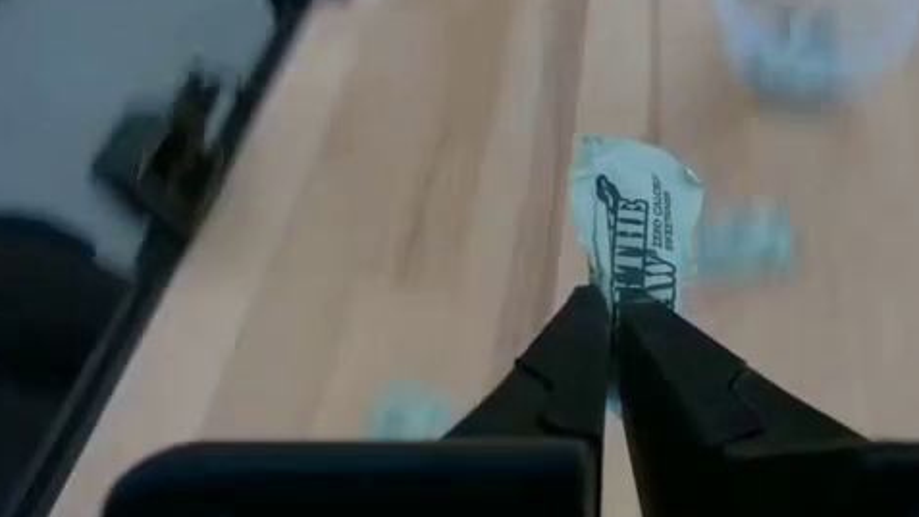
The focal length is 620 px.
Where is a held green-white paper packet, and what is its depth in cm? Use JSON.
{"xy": [632, 226], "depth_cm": 11.2}
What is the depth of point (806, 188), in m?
0.32
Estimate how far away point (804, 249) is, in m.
0.30
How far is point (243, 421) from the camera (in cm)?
25.5
